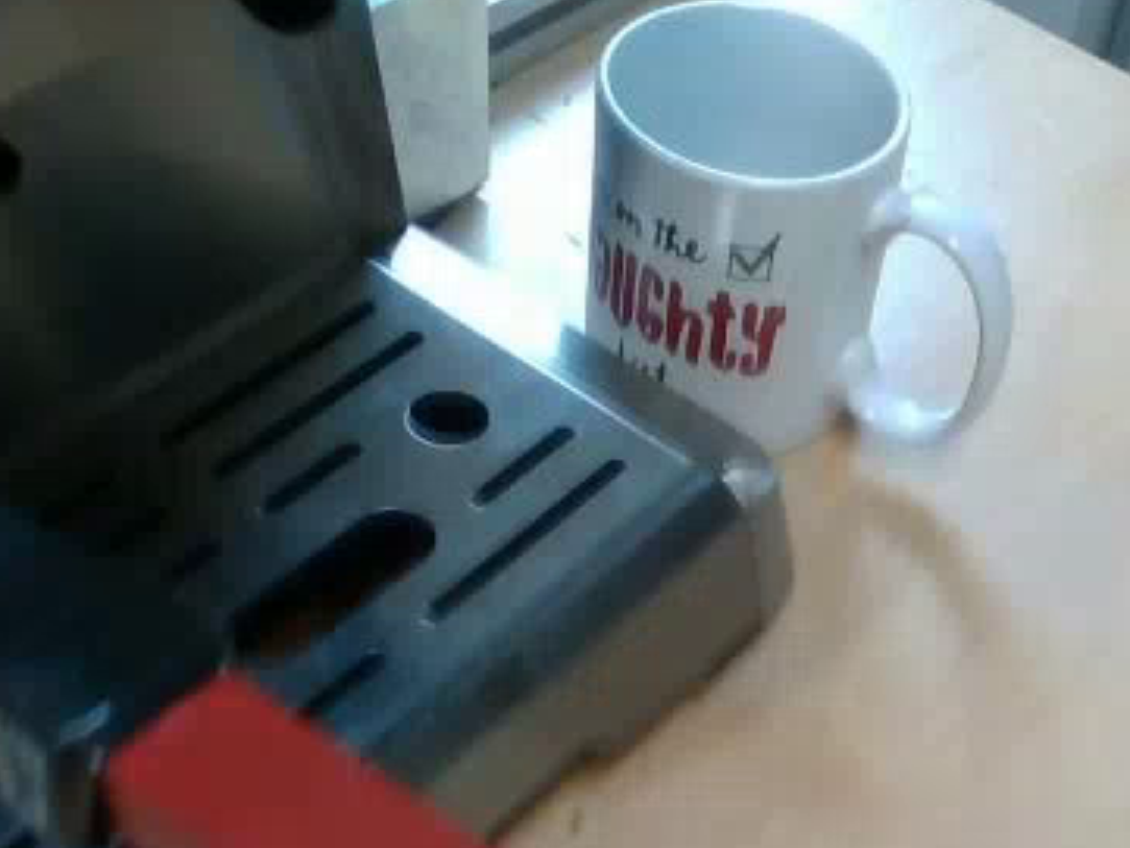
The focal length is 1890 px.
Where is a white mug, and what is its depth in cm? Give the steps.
Position in the image: (752, 129)
Endpoints: (794, 446), (811, 21)
Span in the image = √((811 - 794)² + (446 - 21)²) = 425 px
Actual span ≈ 11.4 cm
Depth = focal length · actual span / span in the image = 1890 · 11.4 / 425 = 50.7 cm
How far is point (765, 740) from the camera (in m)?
0.47
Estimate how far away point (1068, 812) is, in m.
0.47
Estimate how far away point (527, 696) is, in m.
0.40
